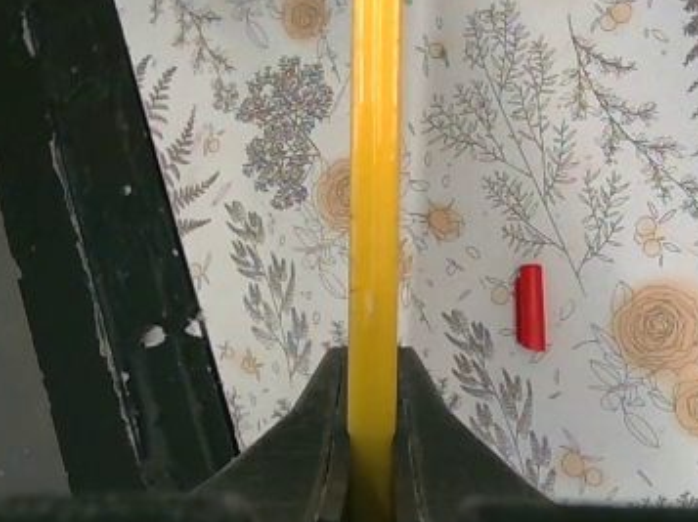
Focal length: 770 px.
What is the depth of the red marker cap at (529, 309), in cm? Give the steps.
True size ≈ 4.2 cm
Endpoints: (527, 265), (532, 350)
Size in pixels = √((532 − 527)² + (350 − 265)²) = 85 px
Depth = focal length × true size ÷ size in pixels = 770 × 4.2 ÷ 85 = 38.0 cm
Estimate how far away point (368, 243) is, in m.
0.10
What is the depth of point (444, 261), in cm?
39.6
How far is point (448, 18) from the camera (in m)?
0.40
